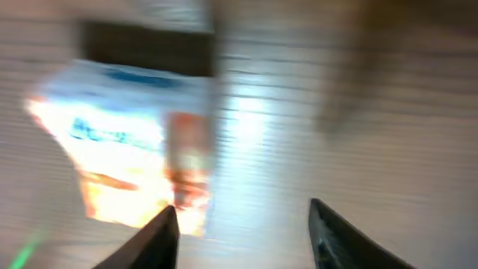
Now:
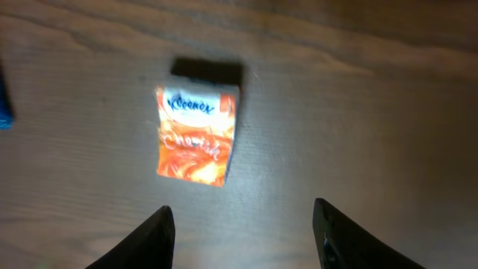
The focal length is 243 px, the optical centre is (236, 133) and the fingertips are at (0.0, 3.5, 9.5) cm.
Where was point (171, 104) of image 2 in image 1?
[68, 130]
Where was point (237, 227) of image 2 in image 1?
[234, 249]
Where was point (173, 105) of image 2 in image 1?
[73, 133]
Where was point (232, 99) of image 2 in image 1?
[196, 122]
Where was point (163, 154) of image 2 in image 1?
[90, 192]
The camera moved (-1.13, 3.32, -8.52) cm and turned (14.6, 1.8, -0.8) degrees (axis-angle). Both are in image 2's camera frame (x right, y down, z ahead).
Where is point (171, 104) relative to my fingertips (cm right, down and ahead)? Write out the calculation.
Match in image 1: (68, 130)
Lens distortion: small
With the camera's turn undone = (68, 130) rotated by (-14.6, -1.8, 0.8) degrees = (51, 191)
Parallax in x = 51 - 171 = -120 px
Pixels from centre = 51 - 236 = -185 px
Depth = (focal length × move right - pixels from centre × move ahead) / parallax = (243 × (-1.13) - (-185) × (-8.52)) / (-120) = (-274.59 - 1576.2) / (-120) = -1850.79 / (-120) = 15.4 cm
Right of the camera = (x - centre x) × depth / focal length = (171 - 236) × 15.4 / 243 = -4.1 cm
Down from the camera = (y - centre y) × depth / focal length = (104 - 133) × 15.4 / 243 = -1.8 cm
Offset = (right, down, depth) - fingertips = (-4.1, -1.8, 15.4) - (0.0, 3.5, 9.5) = (-4.1, -5.3, 5.9) cm
Would closing now pinch that exact spot? no
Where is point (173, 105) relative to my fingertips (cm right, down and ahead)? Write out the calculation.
Match in image 1: (73, 133)
Lens distortion: small
With the camera's turn undone = (73, 133) rotated by (-14.6, -1.8, 0.8) degrees = (56, 195)
Parallax in x = 56 - 173 = -117 px
Pixels from centre = 56 - 236 = -180 px
Depth = (focal length × move right - pixels from centre × move ahead) / parallax = (243 × (-1.13) - (-180) × (-8.52)) / (-117) = (-274.59 - 1533.6) / (-117) = -1808.19 / (-117) = 15.5 cm
Right of the camera = (x - centre x) × depth / focal length = (173 - 236) × 15.5 / 243 = -4.0 cm
Down from the camera = (y - centre y) × depth / focal length = (105 - 133) × 15.5 / 243 = -1.8 cm
Offset = (right, down, depth) - fingertips = (-4.0, -1.8, 15.5) - (0.0, 3.5, 9.5) = (-4.0, -5.3, 6.0) cm
Would closing now pinch that exact spot? no
